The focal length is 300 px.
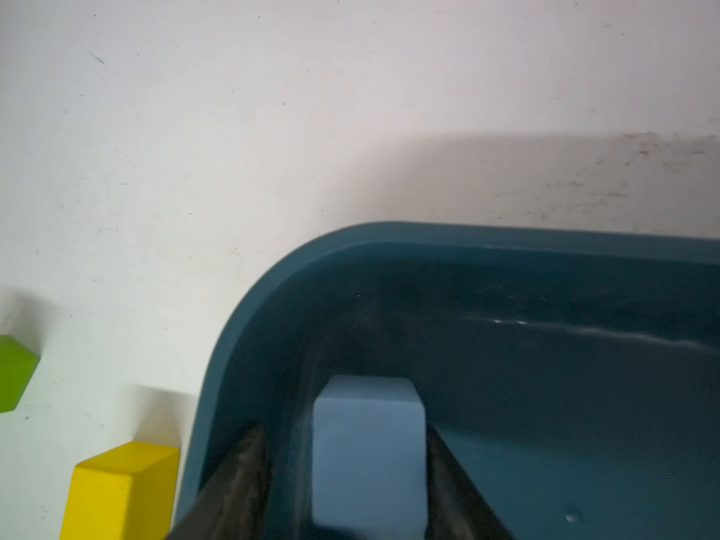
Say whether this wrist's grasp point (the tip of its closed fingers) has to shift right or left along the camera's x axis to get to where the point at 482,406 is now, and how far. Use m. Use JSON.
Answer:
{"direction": "right", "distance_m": 0.054}

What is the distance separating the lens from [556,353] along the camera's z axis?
0.128 m

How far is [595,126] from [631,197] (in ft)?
0.115

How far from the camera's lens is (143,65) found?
189 mm

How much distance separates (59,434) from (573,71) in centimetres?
31.4

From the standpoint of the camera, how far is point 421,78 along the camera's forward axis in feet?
0.536

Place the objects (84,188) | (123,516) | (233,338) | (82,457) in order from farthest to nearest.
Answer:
(84,188) → (82,457) → (123,516) → (233,338)

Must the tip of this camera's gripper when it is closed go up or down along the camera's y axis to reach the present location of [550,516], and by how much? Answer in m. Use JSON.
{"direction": "down", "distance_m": 0.037}

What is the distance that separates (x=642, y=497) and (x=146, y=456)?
0.651 ft

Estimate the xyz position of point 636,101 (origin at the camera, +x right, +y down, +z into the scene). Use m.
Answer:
(0.128, -0.073, 0.147)

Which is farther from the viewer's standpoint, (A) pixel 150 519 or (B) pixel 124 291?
(B) pixel 124 291

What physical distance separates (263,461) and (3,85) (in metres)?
0.304

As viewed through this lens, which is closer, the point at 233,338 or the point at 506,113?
the point at 233,338

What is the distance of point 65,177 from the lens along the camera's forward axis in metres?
0.180

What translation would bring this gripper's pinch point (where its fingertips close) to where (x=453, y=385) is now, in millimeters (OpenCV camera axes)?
(43, -5, 34)

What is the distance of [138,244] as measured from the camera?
0.165 m

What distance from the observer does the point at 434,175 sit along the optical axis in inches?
5.97

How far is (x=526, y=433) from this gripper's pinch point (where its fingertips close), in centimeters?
7.6

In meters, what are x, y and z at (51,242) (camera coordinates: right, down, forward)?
(-0.186, -0.015, 0.172)

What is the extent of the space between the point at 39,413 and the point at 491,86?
0.287 meters

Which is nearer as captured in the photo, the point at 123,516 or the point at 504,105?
the point at 123,516

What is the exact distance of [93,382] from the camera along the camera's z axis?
154 millimetres

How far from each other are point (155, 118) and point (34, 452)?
18.5 cm

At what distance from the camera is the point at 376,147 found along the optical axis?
6.26 inches

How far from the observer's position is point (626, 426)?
121 mm

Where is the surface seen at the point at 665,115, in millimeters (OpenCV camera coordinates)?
(138, -66, 145)

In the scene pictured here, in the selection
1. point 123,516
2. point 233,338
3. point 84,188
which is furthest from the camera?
point 84,188
